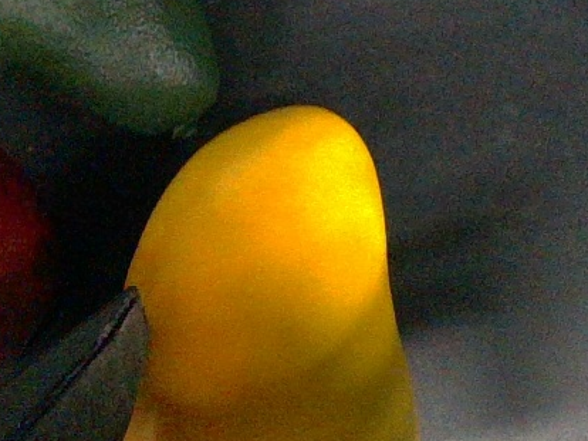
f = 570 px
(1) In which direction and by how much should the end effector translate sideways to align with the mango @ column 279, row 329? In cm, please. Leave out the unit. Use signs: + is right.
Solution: -1.5
